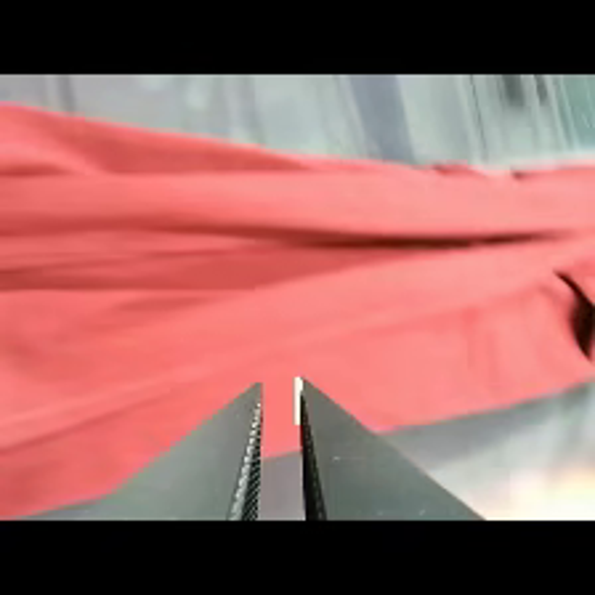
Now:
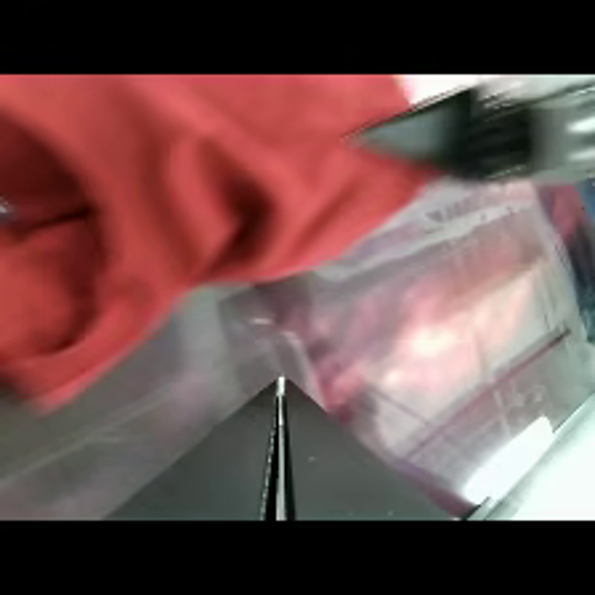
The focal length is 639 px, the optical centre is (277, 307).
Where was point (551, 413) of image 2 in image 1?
out of view
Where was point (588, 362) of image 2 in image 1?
out of view
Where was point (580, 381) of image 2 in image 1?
out of view
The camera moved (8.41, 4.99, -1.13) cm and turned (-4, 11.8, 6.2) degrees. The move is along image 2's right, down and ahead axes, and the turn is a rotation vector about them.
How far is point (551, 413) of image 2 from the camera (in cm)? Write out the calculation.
In image 1: out of view, so can't triangulate
Estimated depth ~ 72.5 cm
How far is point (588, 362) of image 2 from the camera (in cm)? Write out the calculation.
In image 1: out of view, so can't triangulate
Estimated depth ~ 78.3 cm
